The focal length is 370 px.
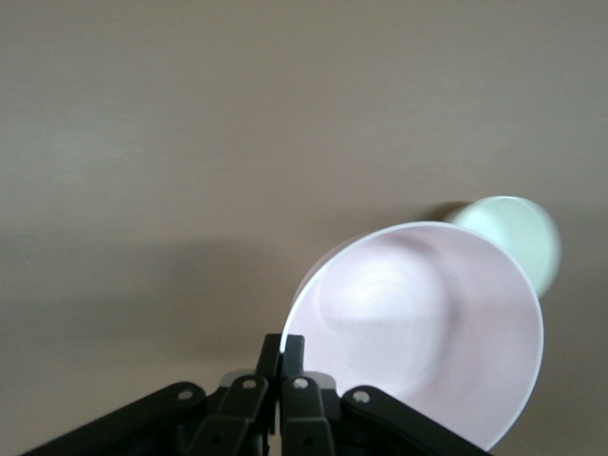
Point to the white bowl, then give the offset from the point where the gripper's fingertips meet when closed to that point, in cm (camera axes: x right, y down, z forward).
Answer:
(518, 238), offset (22.3, -5.5, 20.4)

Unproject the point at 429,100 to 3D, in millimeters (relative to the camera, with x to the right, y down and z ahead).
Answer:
(126, -136, 377)

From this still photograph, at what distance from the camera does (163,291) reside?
14.22 inches

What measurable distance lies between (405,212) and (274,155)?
148 millimetres

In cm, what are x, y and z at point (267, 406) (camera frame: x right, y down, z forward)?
(-1.3, 5.7, 12.0)

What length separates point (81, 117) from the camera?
1.097ft

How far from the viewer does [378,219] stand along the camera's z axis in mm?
383

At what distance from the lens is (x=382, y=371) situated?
193 mm

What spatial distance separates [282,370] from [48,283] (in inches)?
12.49

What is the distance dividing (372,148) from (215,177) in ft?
0.525

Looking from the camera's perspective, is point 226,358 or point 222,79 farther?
point 226,358

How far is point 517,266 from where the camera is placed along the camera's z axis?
0.158 m

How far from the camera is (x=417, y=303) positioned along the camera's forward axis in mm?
189

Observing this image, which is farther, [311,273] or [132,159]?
[132,159]

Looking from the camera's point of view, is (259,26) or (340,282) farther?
(259,26)

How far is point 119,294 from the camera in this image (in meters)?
0.356

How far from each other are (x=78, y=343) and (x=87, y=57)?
269 mm

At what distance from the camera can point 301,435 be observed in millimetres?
88
